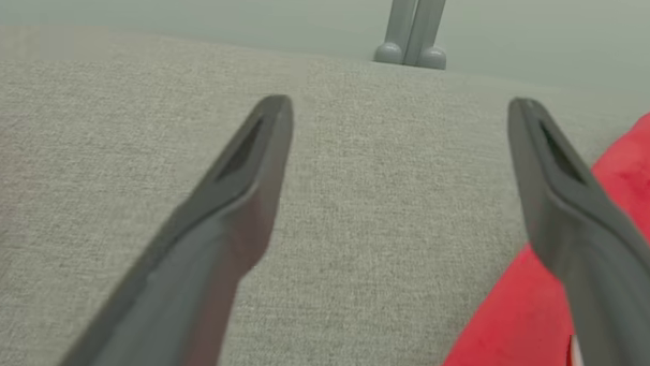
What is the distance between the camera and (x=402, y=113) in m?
0.346

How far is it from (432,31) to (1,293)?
0.621m

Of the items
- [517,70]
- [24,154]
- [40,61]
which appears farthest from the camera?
[517,70]

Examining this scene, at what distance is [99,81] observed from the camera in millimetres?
336

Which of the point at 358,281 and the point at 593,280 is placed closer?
the point at 593,280

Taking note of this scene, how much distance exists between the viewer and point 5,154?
10.89 inches

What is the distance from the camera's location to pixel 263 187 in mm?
86

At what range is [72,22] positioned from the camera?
698 millimetres

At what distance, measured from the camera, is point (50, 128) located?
29.5 cm

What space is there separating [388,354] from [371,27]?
569mm

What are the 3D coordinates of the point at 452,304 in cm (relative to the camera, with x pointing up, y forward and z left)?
(-5.2, 23.4, -5.5)

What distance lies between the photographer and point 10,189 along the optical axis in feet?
0.850

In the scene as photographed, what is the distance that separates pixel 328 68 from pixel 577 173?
322 mm

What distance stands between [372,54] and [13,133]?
529 mm

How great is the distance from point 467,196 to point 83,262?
184mm

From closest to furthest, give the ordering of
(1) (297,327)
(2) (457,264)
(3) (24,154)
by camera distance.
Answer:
1. (1) (297,327)
2. (2) (457,264)
3. (3) (24,154)

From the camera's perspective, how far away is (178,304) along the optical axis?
0.226ft

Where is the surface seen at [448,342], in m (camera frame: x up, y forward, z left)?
(-0.064, 0.221, -0.050)

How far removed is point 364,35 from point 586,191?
2.203 feet

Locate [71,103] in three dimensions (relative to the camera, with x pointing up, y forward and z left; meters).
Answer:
(0.047, 0.314, 0.146)

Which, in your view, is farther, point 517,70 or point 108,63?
point 517,70

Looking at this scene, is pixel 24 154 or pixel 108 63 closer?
pixel 24 154

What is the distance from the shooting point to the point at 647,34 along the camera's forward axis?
28.17 inches
